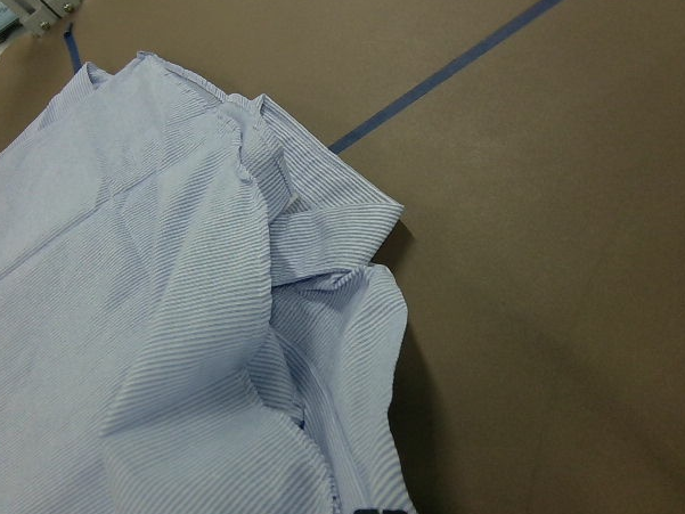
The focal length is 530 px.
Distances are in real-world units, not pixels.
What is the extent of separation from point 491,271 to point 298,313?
0.11m

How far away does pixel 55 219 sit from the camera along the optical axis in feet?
1.40

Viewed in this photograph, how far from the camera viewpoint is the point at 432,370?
27.0 cm

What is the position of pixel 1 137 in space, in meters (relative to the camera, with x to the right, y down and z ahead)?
(-0.343, -0.121, 0.524)

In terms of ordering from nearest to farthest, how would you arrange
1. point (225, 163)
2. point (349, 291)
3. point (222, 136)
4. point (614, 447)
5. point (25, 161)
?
point (614, 447), point (349, 291), point (225, 163), point (222, 136), point (25, 161)

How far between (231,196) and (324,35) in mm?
177

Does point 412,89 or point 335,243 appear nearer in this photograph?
point 335,243

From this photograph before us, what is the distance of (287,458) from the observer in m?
0.21

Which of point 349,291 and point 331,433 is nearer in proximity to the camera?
point 331,433

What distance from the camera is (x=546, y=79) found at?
31.6 cm

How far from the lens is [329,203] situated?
1.044 ft

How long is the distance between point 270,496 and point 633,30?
1.038ft

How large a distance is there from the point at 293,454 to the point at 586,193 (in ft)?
0.65

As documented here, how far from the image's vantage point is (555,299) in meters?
0.26

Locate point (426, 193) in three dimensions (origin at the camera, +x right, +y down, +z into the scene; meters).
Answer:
(0.050, -0.038, 0.314)

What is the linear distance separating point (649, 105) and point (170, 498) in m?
0.30

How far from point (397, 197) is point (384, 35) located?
5.42 inches

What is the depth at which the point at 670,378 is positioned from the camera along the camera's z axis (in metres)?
0.23

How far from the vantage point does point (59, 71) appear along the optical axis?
0.53 metres

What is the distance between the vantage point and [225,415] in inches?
9.24

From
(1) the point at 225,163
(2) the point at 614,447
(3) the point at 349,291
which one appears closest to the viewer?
(2) the point at 614,447

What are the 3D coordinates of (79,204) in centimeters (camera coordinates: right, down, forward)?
(-21.4, -4.3, 42.5)

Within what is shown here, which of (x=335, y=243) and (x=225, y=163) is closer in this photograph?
(x=335, y=243)
